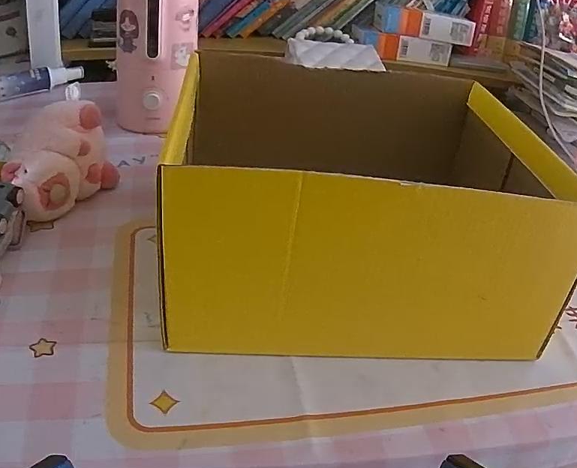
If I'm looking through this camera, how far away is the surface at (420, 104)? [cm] approx. 45.9 centimetres
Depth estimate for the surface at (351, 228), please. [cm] approx. 27.3 centimetres
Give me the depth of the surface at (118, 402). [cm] approx. 27.6 centimetres
